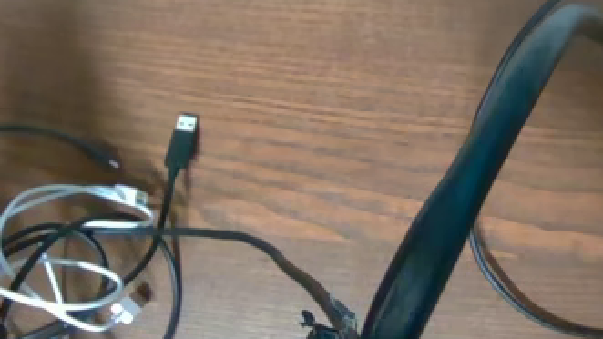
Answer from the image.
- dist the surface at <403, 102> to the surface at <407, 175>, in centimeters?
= 5.0
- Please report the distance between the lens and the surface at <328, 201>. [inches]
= 15.6
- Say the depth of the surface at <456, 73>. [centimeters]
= 39.8
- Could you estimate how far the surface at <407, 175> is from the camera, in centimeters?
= 39.1
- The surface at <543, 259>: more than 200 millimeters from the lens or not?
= yes
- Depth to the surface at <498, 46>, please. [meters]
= 0.398
